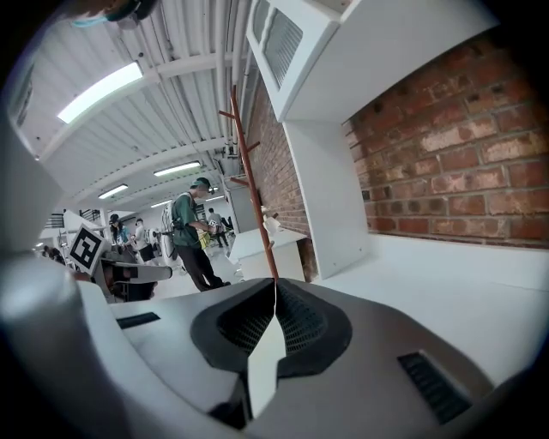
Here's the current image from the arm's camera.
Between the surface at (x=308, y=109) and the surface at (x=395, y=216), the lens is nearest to the surface at (x=308, y=109).
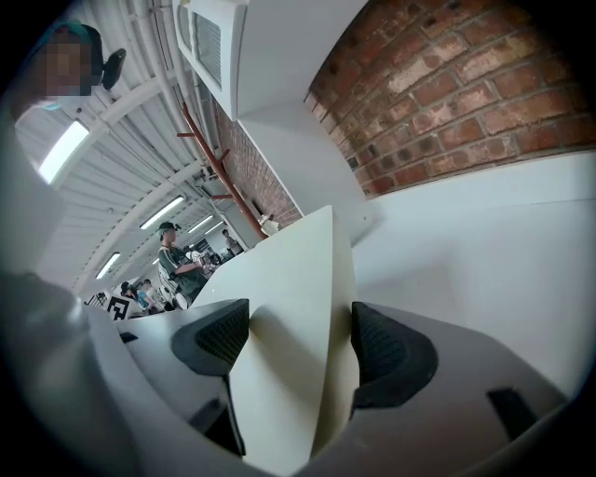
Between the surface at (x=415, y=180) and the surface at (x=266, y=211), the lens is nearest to the surface at (x=415, y=180).
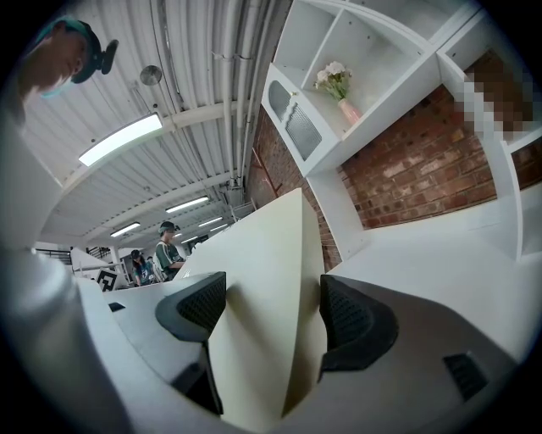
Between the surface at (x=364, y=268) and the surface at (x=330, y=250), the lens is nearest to the surface at (x=364, y=268).
